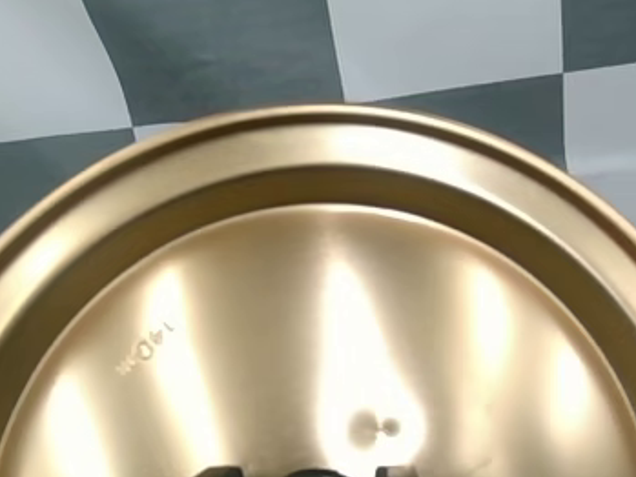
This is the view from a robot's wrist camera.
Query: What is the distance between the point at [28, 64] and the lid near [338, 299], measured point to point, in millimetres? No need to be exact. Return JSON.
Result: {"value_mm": 429}
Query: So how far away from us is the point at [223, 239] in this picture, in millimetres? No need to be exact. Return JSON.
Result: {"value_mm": 161}
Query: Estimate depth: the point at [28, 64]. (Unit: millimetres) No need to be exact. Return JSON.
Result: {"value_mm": 513}
